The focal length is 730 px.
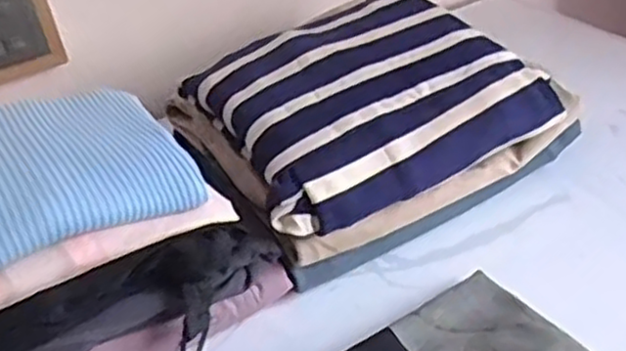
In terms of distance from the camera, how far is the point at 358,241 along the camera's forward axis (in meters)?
0.47

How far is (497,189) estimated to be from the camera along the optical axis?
0.53 meters

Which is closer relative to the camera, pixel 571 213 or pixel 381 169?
pixel 381 169

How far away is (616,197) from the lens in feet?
1.72

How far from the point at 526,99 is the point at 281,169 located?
0.19 metres

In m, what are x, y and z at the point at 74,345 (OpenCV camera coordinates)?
(-0.124, 0.089, 0.394)

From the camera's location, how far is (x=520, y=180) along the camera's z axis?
541 millimetres

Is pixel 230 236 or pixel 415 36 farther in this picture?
pixel 415 36

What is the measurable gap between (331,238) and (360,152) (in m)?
0.06

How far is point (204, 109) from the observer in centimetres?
54.2

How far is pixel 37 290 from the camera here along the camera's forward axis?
383mm

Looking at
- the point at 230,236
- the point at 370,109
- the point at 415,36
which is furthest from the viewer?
the point at 415,36

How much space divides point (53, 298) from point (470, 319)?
23.1cm

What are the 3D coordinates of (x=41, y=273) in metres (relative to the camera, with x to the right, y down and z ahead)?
(-0.137, 0.050, 0.383)

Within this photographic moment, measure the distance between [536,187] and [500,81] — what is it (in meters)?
0.09

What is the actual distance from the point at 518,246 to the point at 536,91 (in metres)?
0.11

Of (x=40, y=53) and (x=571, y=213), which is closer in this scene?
(x=571, y=213)

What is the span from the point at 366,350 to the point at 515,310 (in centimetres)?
9.2

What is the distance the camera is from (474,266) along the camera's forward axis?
482mm

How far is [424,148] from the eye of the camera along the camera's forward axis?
0.47m

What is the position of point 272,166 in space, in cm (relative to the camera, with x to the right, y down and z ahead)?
(-2.4, -0.5, 44.6)

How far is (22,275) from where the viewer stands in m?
0.38

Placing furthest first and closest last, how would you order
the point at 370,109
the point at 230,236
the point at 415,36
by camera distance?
the point at 415,36, the point at 370,109, the point at 230,236
